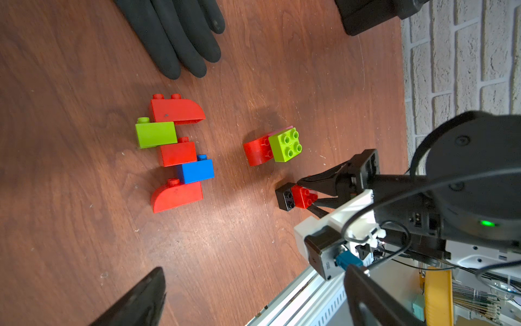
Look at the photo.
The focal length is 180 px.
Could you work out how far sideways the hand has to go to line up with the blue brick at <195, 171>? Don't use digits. Six centimetres to the left.
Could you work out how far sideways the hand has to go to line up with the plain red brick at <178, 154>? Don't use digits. Eight centimetres to the left.
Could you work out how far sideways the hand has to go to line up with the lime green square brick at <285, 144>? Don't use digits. Four centimetres to the right.
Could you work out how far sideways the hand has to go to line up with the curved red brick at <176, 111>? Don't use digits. Eight centimetres to the left.
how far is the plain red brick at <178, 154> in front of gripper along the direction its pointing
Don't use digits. Ten centimetres.
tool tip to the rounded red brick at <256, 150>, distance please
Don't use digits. Seventeen centimetres.
